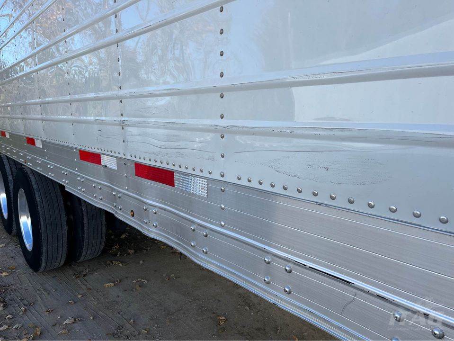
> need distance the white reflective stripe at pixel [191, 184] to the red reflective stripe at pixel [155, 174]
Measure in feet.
0.7 ft
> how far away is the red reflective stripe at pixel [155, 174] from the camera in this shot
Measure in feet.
4.9 ft
